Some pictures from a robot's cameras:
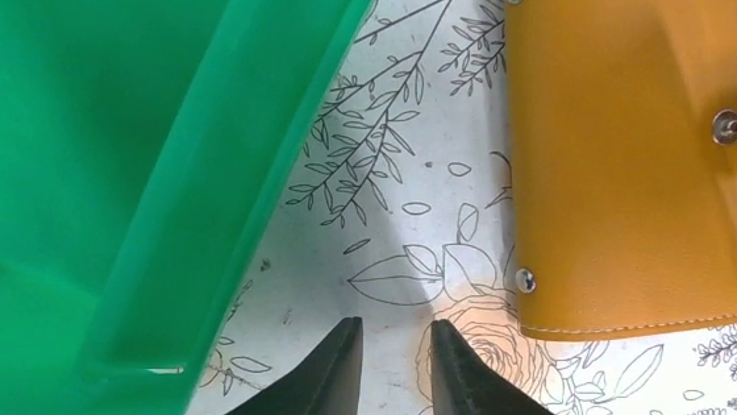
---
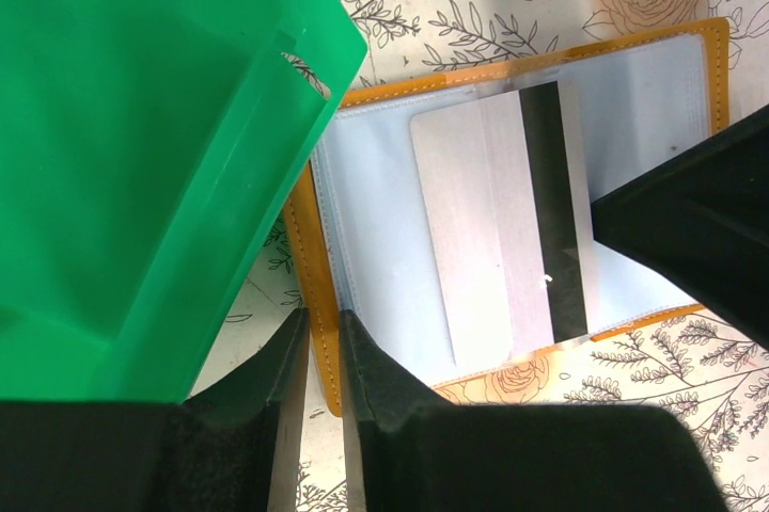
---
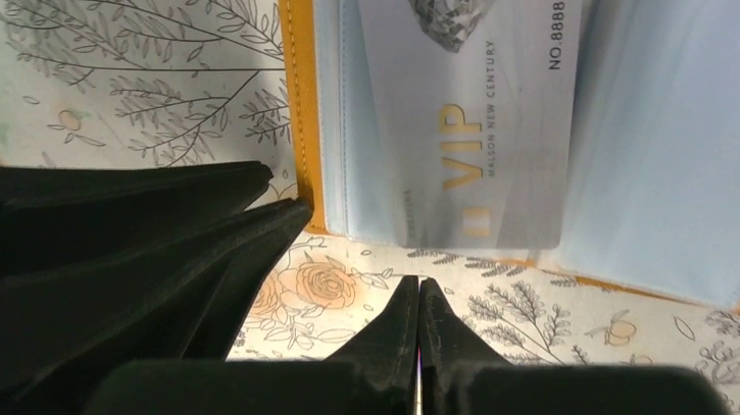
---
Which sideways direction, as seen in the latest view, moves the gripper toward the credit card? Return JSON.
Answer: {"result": "right"}
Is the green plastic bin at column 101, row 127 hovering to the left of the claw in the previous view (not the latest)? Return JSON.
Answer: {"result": true}
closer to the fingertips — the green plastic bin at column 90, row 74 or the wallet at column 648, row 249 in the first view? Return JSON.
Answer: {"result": "wallet"}
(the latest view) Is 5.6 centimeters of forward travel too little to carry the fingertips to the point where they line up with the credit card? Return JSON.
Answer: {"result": false}
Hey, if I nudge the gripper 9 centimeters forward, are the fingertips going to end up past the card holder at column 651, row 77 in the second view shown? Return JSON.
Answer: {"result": true}
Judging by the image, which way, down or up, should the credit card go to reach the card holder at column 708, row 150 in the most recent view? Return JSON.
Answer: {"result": "down"}
